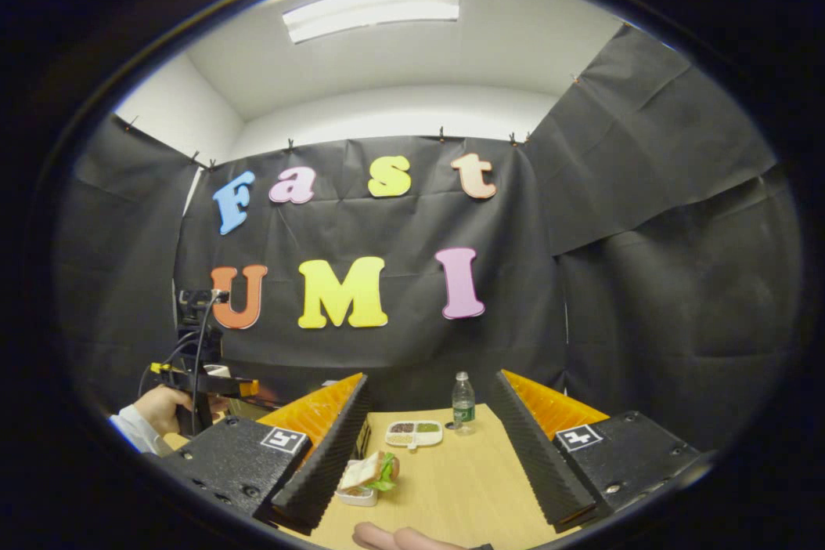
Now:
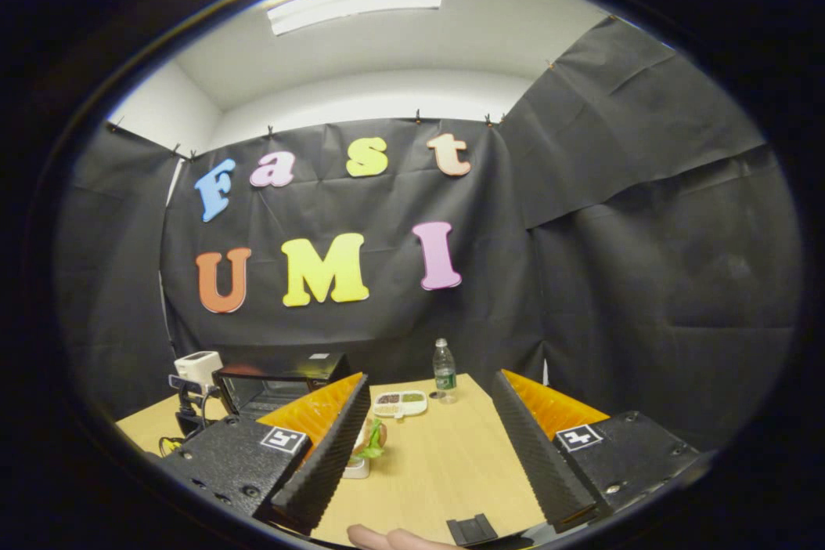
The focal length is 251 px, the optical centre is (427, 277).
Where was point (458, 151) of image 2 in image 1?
[483, 172]
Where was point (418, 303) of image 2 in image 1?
[438, 332]
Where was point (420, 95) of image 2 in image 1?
[444, 112]
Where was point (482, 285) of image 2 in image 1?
[506, 314]
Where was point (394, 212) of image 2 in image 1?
[417, 236]
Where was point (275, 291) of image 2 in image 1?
[291, 311]
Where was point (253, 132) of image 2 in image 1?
[274, 145]
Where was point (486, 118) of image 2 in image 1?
[511, 137]
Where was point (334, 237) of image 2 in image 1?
[354, 260]
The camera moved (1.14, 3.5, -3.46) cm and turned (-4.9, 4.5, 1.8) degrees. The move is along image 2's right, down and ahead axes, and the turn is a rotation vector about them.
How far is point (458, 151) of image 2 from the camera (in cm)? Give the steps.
Same point in image 1: (483, 172)
Lens distortion: too large to triangulate
Depth by eye ≈ 109.5 cm
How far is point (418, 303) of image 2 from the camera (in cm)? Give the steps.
Same point in image 1: (438, 332)
Lens distortion: small
Corrected for the turn = (438, 332) rotated by (4.9, -4.5, -1.8) degrees = (420, 310)
Disparity in y = 310 - 303 = 7 px, too small to triangulate
Depth by eye ≈ 98.7 cm
